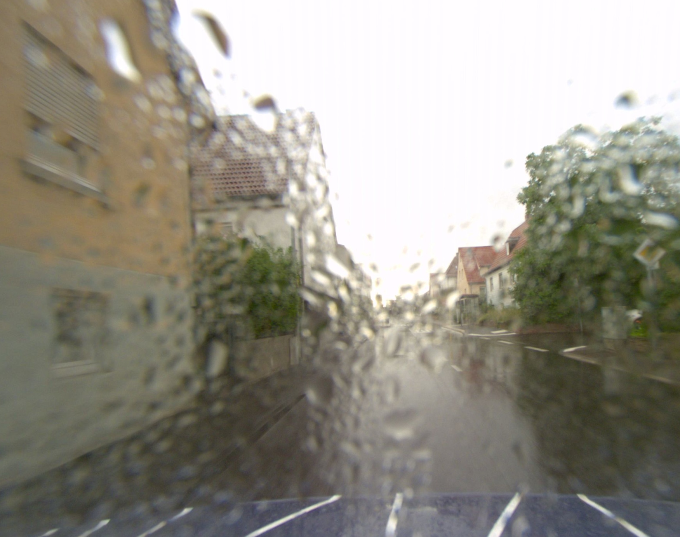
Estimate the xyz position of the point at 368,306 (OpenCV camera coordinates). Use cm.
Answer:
(346, 430, 3928)

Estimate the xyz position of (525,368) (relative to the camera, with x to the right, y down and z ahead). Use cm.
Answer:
(1041, 551, 1779)

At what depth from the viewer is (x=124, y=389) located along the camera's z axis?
4669 millimetres

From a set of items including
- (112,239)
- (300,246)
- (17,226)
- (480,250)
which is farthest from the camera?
(480,250)

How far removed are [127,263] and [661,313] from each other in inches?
419

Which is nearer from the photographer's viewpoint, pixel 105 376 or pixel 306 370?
pixel 105 376

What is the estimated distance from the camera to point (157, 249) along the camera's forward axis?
575 centimetres

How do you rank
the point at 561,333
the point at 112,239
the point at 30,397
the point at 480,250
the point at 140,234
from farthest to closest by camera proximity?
1. the point at 480,250
2. the point at 561,333
3. the point at 140,234
4. the point at 112,239
5. the point at 30,397

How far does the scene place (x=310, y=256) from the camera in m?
14.1

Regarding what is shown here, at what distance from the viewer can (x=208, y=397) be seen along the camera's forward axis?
740 cm

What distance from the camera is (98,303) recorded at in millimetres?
4513

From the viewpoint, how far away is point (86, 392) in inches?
165

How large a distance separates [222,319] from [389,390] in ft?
12.4

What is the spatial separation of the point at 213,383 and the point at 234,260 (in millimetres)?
2598

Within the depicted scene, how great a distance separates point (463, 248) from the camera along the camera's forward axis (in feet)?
148

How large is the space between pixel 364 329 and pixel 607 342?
79.4 feet

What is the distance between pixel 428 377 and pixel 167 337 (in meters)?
5.79

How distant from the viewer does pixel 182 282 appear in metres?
6.18

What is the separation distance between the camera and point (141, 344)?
5069 mm

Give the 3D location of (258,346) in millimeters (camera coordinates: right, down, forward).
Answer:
(-1828, 1859, 8566)

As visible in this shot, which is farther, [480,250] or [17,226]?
[480,250]

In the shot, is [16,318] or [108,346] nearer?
[16,318]

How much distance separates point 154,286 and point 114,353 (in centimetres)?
118
